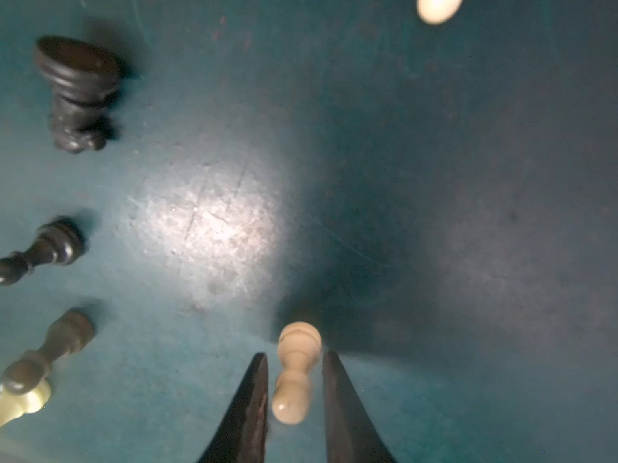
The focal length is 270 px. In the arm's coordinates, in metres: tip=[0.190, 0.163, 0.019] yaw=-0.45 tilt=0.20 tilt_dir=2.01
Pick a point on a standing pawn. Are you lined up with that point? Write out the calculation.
Standing pawn: pixel (297, 368)
Where the gripper would land: (287, 372)
Gap right in the picture ≈ 0.004 m
Gap up in the picture ≈ 0.008 m
Picture right, in the arm's axes = (cos(yaw), sin(yaw)) = (cos(-0.45), sin(-0.45)) = (0.900, -0.435)
Picture up, in the arm's axes = (-sin(yaw), cos(yaw)) = (0.435, 0.900)
Move = gap right × picture right + gap up × picture up = 0.004 × (0.900, -0.435) + 0.008 × (0.435, 0.900) = (0.007, 0.005) m
New position = tip + move = (0.190, 0.163) + (0.007, 0.005) = (0.197, 0.168) m
Length of the move = √(0.007² + 0.005²) = 0.009 m
Lined up (within 0.02 m)? 0.009 < 0.02, so yes
